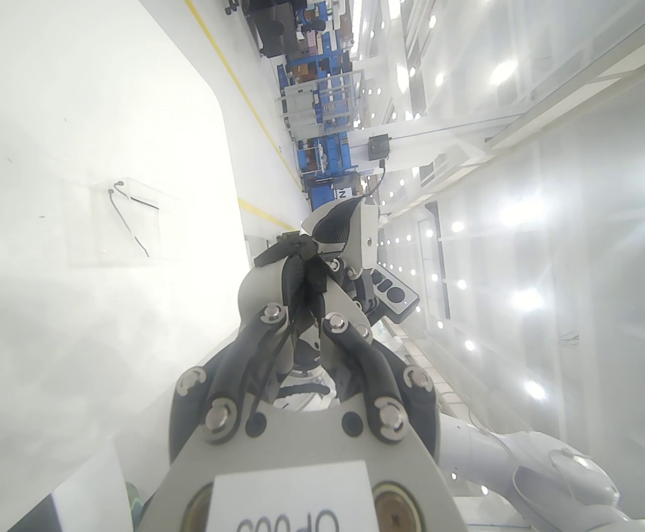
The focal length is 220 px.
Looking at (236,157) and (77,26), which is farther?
(236,157)

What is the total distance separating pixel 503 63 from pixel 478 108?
90.6 centimetres

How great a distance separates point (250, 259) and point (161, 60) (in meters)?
1.92

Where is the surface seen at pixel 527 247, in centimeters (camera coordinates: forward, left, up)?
(629.9, -610.6, 48.2)

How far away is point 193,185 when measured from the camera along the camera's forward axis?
43.8 cm

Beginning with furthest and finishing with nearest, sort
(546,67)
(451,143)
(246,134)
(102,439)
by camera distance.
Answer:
(451,143)
(546,67)
(246,134)
(102,439)

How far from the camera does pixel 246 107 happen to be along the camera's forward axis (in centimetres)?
273.7

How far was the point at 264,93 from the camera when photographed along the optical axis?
356.8cm

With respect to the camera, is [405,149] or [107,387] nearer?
[107,387]

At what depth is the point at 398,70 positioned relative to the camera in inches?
284.48

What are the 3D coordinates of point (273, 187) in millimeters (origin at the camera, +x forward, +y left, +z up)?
(3434, 556, 1182)

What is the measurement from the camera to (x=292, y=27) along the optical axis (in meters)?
3.24

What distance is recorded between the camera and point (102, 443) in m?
0.23

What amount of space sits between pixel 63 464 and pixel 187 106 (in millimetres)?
552

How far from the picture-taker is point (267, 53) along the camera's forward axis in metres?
3.51

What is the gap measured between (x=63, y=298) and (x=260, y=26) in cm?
443.0

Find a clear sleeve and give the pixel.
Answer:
(150,201)

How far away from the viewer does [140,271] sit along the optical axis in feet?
0.99
